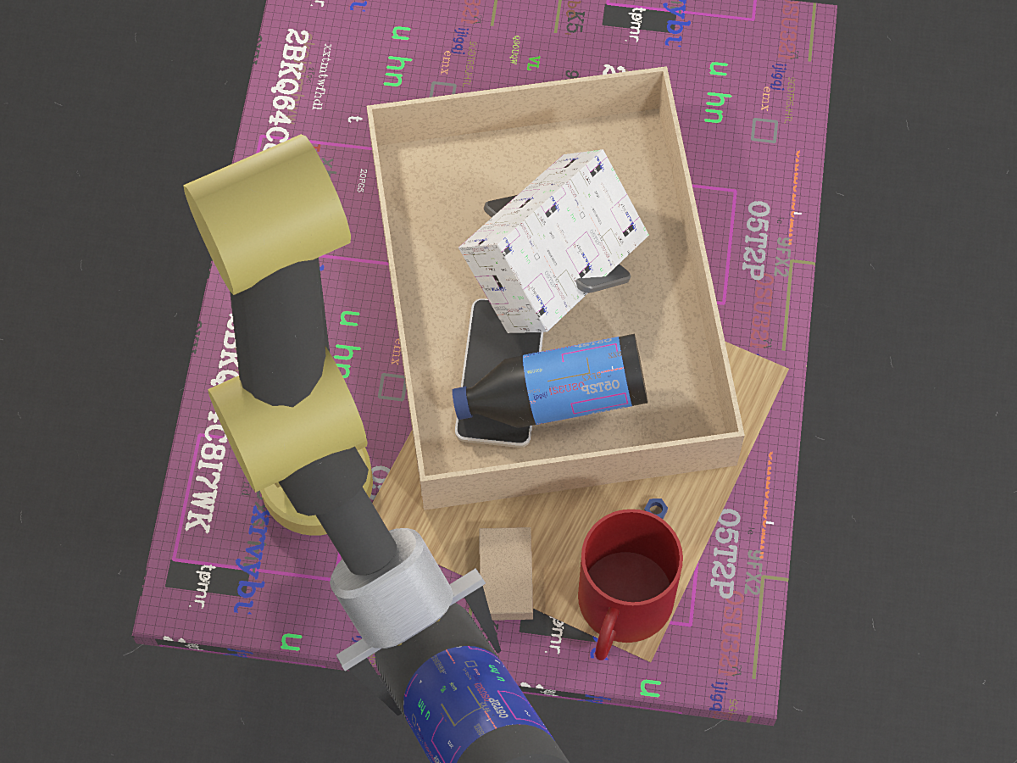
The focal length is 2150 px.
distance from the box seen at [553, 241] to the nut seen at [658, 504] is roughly 0.27 m
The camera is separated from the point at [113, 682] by 2.60 m.
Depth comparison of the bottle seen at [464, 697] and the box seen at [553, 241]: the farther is the box.
